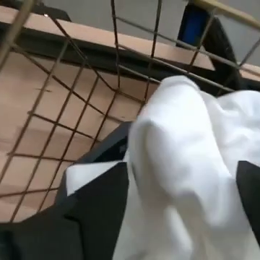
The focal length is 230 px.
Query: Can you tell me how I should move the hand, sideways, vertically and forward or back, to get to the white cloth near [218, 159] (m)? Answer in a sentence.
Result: Reaching the white cloth near [218, 159] means the fingers travel 0.015 meters to the right, 0.003 meters up and 0.004 meters forward.
